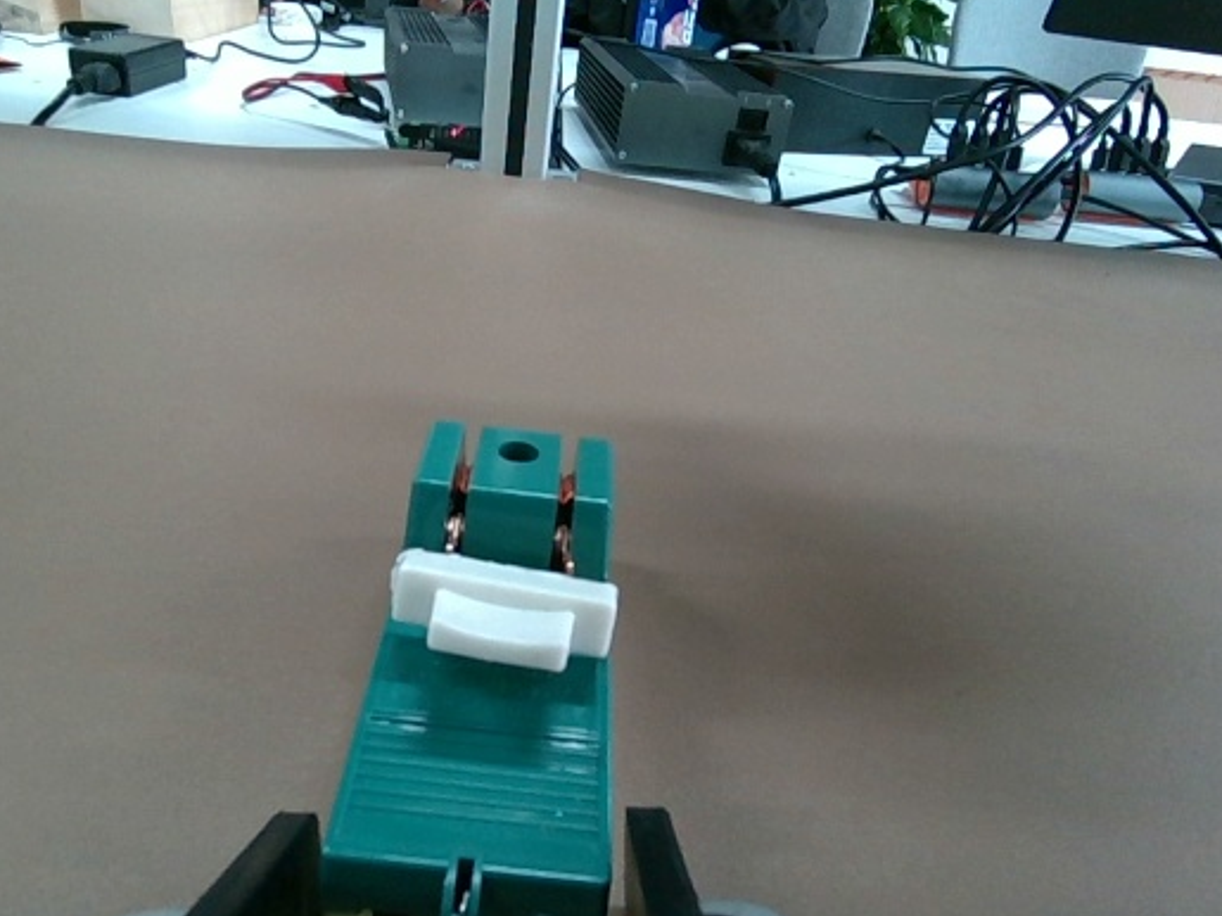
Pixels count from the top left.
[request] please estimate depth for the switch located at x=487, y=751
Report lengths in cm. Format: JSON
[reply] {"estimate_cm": 14.7}
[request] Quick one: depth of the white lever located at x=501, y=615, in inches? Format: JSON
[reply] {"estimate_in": 5.7}
